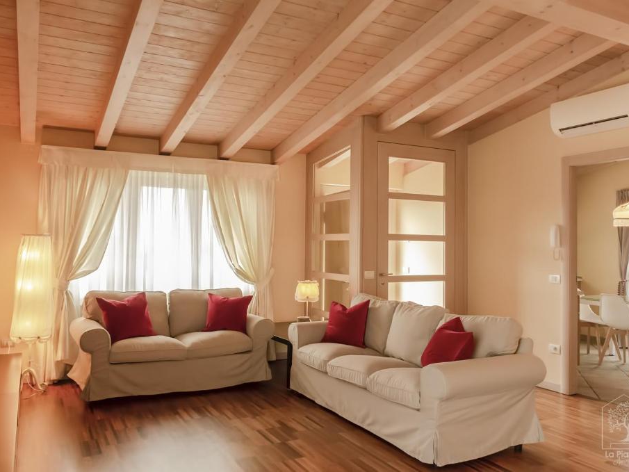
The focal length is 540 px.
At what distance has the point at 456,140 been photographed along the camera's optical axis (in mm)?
6039

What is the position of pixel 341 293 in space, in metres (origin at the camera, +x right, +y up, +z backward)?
(0.30, -0.62, -5.91)

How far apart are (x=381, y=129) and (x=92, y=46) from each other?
2836mm

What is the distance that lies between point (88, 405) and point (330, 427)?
6.61ft

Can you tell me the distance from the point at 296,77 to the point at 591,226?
529 centimetres

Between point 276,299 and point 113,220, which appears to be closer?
point 113,220

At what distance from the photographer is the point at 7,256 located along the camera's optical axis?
198 inches

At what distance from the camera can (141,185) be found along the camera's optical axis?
18.3 ft

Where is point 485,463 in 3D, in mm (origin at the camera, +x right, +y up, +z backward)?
(1055, -1403, -3354)

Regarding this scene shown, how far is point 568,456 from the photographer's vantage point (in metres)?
3.47

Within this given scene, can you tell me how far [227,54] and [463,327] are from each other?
2.53 metres

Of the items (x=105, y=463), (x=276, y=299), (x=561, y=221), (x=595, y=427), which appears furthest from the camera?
(x=276, y=299)

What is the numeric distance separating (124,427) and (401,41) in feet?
11.5

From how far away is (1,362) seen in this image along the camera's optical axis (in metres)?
3.84

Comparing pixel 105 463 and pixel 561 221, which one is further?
pixel 561 221

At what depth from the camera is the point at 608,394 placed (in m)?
4.97

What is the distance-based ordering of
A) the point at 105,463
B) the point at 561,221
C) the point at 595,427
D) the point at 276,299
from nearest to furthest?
1. the point at 105,463
2. the point at 595,427
3. the point at 561,221
4. the point at 276,299

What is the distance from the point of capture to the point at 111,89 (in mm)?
4239

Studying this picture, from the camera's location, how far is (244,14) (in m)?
3.41

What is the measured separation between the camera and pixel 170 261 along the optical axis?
5.70m

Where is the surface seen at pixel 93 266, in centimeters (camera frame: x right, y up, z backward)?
(-216, -30, -527)

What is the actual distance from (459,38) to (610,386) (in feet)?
11.8

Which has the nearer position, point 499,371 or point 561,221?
point 499,371
